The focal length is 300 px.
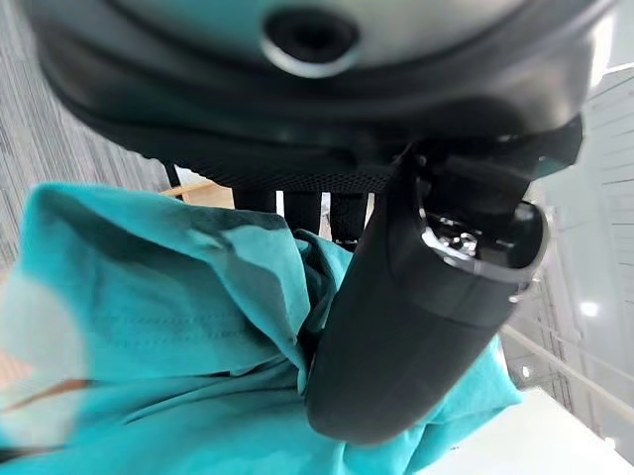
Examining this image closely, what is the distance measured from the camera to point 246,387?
3.95 inches

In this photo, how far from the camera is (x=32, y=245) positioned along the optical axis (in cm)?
9.9

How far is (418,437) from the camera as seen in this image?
0.112 m

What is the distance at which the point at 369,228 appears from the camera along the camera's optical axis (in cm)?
7.2

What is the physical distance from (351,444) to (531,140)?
0.107 m

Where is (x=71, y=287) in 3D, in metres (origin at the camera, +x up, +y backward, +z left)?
(-0.013, -0.101, 0.088)

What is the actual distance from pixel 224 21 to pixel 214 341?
88 millimetres

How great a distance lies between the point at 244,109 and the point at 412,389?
0.076m

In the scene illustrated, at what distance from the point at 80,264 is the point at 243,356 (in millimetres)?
65

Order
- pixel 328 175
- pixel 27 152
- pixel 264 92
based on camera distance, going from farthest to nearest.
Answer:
pixel 27 152
pixel 328 175
pixel 264 92

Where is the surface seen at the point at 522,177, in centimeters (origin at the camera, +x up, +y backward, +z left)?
(1.4, -6.1, -3.9)

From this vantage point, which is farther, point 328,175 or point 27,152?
point 27,152

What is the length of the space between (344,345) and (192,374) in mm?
55

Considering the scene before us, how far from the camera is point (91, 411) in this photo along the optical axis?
104 mm

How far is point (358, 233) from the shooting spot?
15.2 cm

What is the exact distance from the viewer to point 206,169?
8.2cm

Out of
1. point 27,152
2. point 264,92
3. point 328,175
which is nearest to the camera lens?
point 264,92

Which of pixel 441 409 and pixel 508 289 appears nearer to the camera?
pixel 508 289

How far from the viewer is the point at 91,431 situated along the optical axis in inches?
4.05

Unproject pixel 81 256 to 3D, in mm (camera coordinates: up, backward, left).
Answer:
(-3, -103, 86)

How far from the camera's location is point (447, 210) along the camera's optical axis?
2.60 inches

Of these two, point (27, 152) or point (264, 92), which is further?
point (27, 152)
